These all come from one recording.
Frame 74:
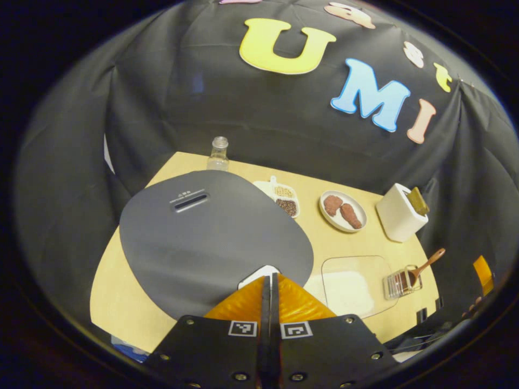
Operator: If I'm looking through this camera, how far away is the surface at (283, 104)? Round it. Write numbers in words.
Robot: sixty centimetres
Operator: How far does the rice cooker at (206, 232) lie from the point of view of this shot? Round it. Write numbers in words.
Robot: twenty centimetres
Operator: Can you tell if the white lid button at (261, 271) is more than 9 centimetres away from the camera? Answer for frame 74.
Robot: yes
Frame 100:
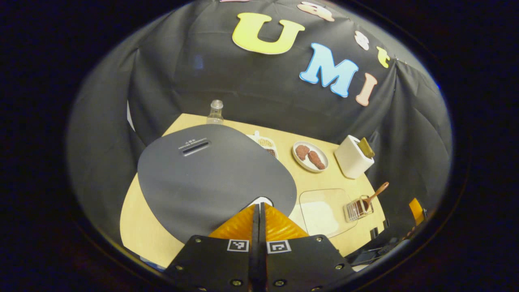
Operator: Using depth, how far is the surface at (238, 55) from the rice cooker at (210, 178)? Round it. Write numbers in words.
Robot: sixty-five centimetres
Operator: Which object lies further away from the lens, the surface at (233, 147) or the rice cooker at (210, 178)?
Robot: the surface at (233, 147)
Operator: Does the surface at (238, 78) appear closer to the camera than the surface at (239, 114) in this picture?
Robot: yes
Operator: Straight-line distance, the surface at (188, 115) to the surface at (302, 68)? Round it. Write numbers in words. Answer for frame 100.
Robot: seventy-three centimetres
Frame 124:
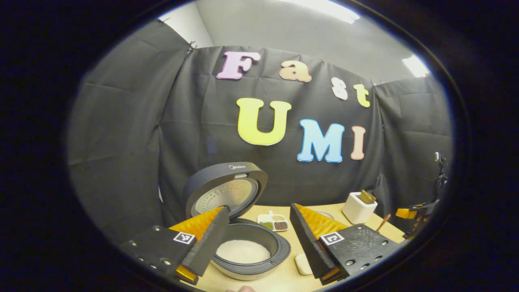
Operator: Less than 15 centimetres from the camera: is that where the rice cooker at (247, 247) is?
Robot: no
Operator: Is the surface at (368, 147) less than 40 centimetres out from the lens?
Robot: no
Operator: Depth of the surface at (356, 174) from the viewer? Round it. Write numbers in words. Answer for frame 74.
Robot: eighty-three centimetres
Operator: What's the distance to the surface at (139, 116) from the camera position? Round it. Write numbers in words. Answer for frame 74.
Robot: fifty-seven centimetres
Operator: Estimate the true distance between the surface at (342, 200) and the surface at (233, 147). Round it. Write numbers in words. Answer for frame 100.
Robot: fifty-eight centimetres
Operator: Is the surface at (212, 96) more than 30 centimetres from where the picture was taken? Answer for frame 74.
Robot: yes
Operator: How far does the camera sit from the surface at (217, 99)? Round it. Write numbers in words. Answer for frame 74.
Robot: fifty-eight centimetres
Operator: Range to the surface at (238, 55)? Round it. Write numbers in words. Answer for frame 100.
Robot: forty-eight centimetres
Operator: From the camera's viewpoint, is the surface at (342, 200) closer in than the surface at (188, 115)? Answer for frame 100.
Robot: yes
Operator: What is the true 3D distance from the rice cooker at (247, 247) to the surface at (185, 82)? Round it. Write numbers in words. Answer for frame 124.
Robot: one hundred twenty centimetres
